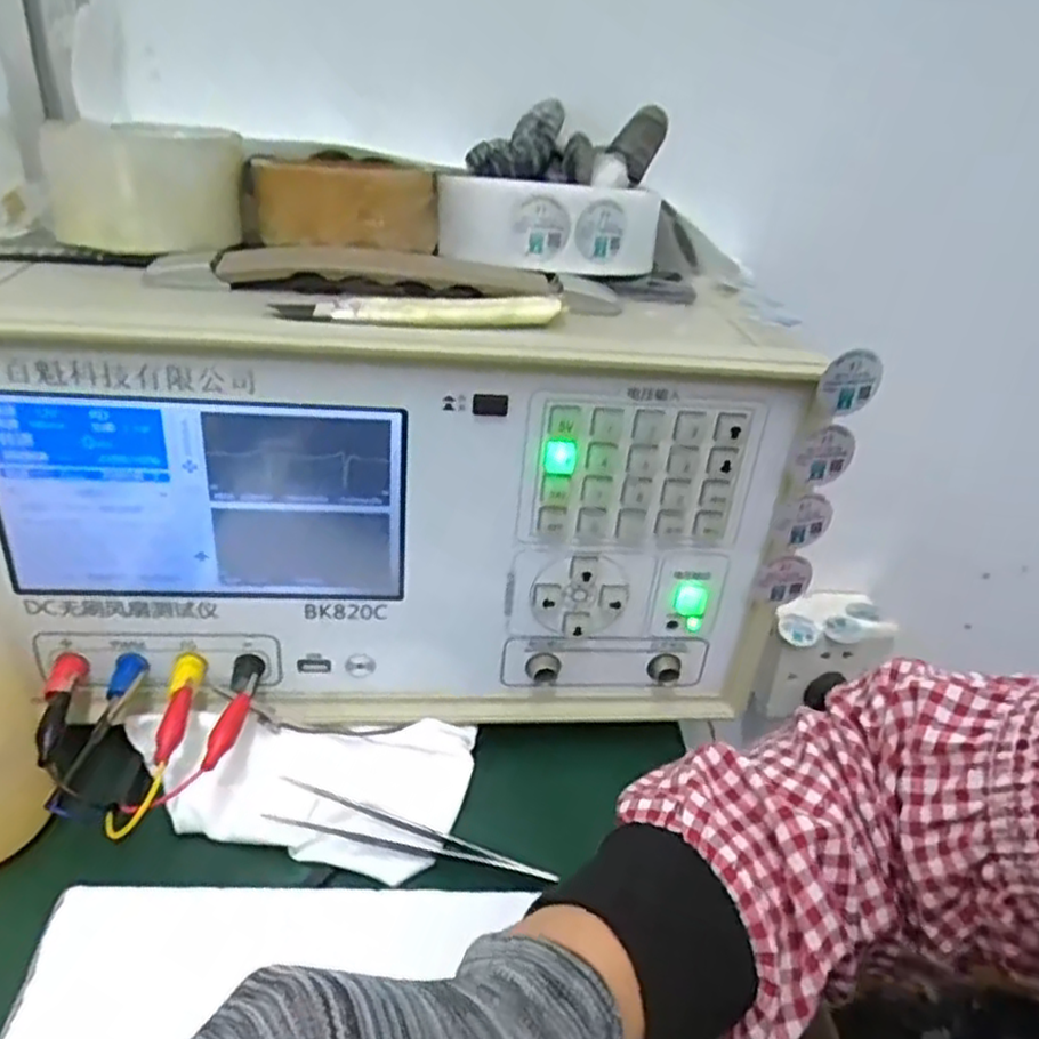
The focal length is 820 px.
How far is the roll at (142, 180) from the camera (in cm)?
36.7
